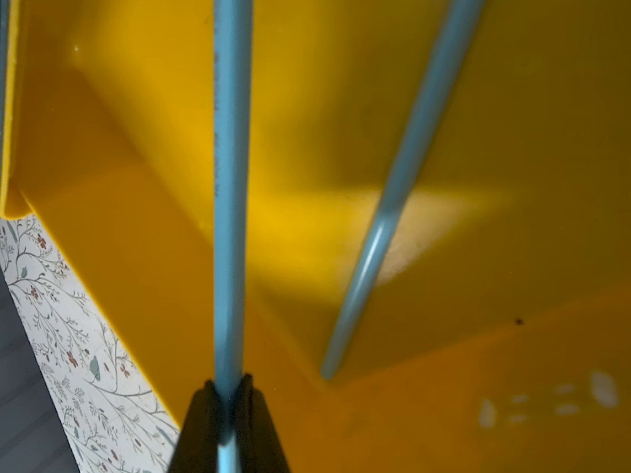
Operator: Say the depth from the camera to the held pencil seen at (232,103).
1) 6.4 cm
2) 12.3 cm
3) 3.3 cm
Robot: 1
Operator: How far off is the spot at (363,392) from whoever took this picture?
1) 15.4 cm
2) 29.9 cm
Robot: 1
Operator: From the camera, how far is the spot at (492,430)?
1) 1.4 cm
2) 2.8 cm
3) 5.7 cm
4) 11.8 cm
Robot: 4
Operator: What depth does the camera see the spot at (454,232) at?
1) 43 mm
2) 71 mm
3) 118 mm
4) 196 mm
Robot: 3
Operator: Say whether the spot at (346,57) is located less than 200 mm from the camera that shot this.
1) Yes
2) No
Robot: 1
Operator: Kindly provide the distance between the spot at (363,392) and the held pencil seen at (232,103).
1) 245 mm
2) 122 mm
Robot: 2
